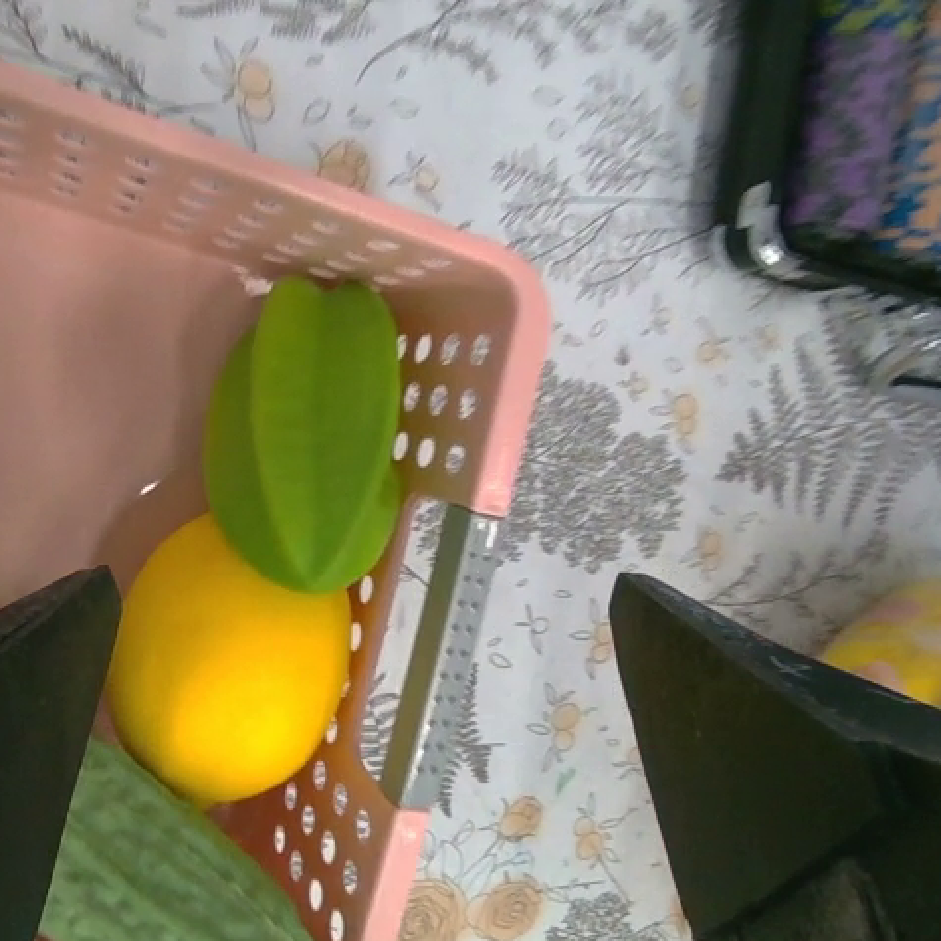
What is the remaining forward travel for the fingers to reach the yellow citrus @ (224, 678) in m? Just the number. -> 0.021
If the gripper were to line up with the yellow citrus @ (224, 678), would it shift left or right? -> left
